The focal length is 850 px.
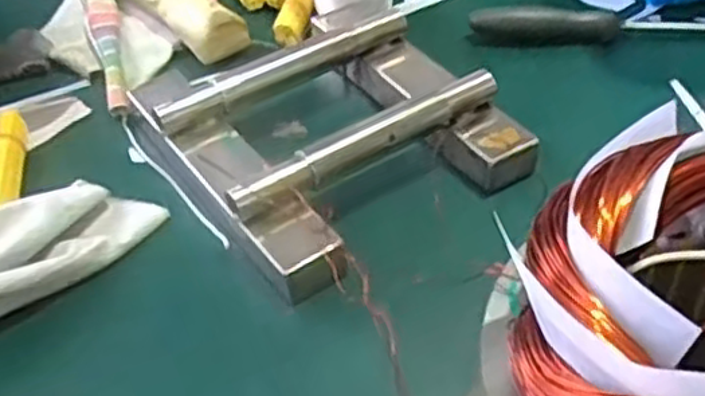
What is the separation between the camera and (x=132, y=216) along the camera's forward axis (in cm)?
48.7

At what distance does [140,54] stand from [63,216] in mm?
183

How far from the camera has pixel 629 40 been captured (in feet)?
1.949

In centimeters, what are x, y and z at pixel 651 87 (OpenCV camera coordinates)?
(20.4, -7.5, 57.4)

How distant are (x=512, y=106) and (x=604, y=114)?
0.207 feet

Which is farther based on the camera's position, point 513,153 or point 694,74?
point 694,74

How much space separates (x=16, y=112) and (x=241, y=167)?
16.7 cm

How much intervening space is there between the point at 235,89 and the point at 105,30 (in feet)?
0.488

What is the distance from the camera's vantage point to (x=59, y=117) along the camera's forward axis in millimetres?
568

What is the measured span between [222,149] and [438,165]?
0.131m

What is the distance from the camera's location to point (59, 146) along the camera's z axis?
0.556 meters

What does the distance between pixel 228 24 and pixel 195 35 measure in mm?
24

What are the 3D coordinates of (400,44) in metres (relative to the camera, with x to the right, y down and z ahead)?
(0.033, -0.103, 0.572)

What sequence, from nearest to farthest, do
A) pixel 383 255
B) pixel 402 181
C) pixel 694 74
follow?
pixel 383 255, pixel 402 181, pixel 694 74

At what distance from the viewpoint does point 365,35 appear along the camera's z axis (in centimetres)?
55.4

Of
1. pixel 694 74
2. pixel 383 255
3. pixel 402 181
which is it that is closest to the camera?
pixel 383 255

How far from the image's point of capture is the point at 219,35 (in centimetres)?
58.9

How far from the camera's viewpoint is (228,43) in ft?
1.952

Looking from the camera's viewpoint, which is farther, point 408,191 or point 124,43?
point 124,43

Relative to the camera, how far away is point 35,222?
45.8 centimetres

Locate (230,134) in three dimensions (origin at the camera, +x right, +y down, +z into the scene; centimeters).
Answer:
(-7.4, -3.8, 51.4)

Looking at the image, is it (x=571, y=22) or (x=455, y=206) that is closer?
(x=455, y=206)

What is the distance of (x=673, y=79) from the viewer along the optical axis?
570 millimetres
